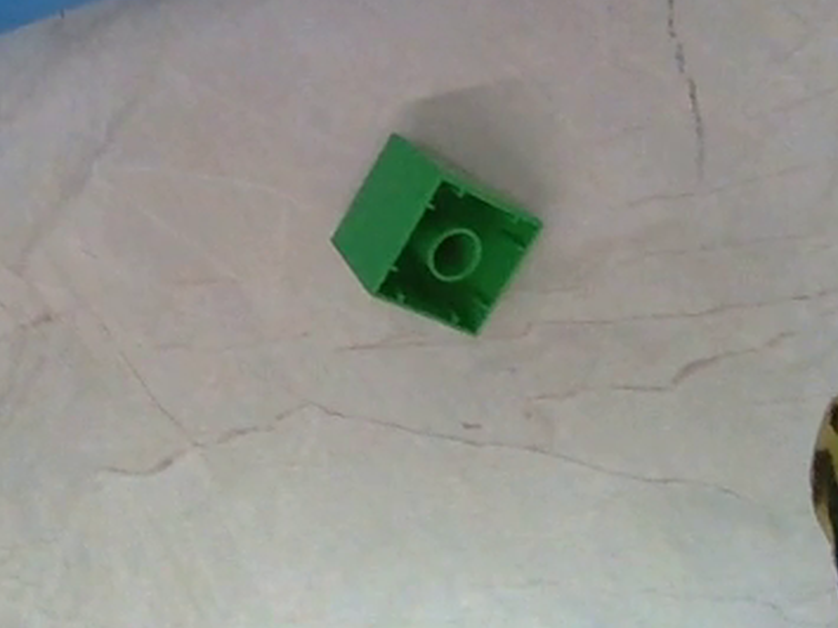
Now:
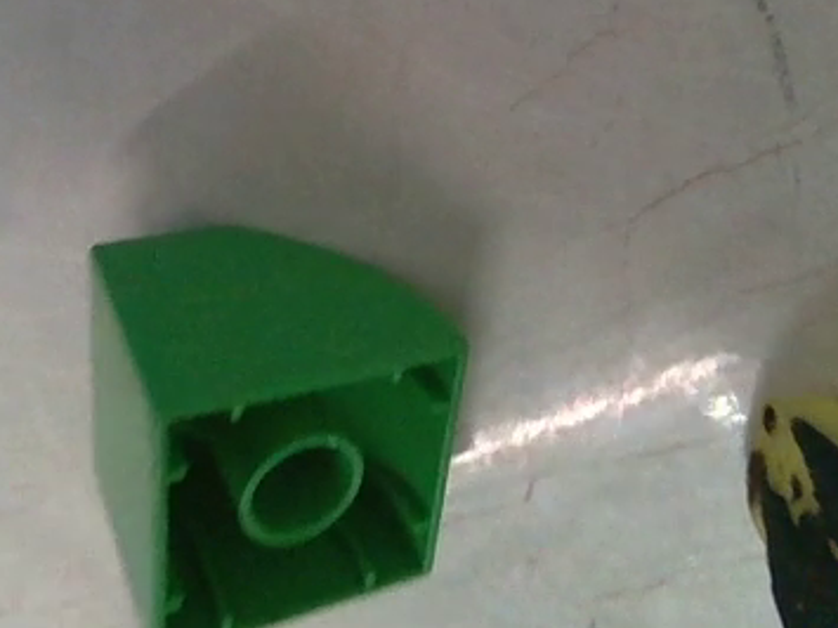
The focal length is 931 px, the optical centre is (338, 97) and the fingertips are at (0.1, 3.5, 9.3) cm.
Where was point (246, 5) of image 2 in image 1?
[499, 66]
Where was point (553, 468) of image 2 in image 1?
[543, 319]
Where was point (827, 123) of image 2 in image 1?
[710, 190]
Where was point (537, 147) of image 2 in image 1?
[593, 165]
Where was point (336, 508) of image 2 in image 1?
[461, 274]
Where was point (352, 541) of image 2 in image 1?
[454, 300]
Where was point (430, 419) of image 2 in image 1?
[513, 252]
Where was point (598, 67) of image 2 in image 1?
[632, 139]
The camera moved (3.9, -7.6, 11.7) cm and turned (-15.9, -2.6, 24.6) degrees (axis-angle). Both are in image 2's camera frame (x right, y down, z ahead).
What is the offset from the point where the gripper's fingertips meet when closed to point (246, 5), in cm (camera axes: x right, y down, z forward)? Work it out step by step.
In image 1: (499, 66)
Lens distortion: small
With the camera's turn undone = (499, 66) rotated by (15.9, 2.6, -24.6) degrees = (466, -275)
Shift in y = -275 − 5 = -280 px
Pixels from centre = -275 − 97 = -372 px
Depth = (focal length × move down − pixels from centre × move ahead) / shift = (931 × (-7.6) − (-372) × 11.7) / (-280) = (-7075.6 − (-4352.4)) / (-280) = -2723.2 / (-280) = 9.7 cm
Right of the camera = (x − centre x) × depth / focal length = (246 − 338) × 9.7 / 931 = -1.0 cm
Down from the camera = (y − centre y) × depth / focal length = (5 − 97) × 9.7 / 931 = -1.0 cm
Offset = (right, down, depth) − fingertips = (-1.0, -1.0, 9.7) − (0.1, 3.5, 9.3) = (-1.1, -4.5, 0.4) cm
Would closing now pinch that exact spot? no
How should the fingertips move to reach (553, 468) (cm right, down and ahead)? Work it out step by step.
In image 1: (543, 319)
Lens distortion: small
With the camera's turn undone = (543, 319) rotated by (15.9, 2.6, -24.6) degrees = (603, -48)
Shift in y = -48 − 468 = -516 px
Pixels from centre = -48 − 97 = -145 px
Depth = (focal length × move down − pixels from centre × move ahead) / shift = (931 × (-7.6) − (-145) × 11.7) / (-516) = (-7075.6 − (-1696.5)) / (-516) = -5379.1 / (-516) = 10.4 cm
Right of the camera = (x − centre x) × depth / focal length = (553 − 338) × 10.4 / 931 = 2.4 cm
Down from the camera = (y − centre y) × depth / focal length = (468 − 97) × 10.4 / 931 = 4.1 cm
Offset = (right, down, depth) − fingertips = (2.4, 4.1, 10.4) − (0.1, 3.5, 9.3) = (2.3, 0.6, 1.1) cm
Would closing now pinch that exact spot? maybe
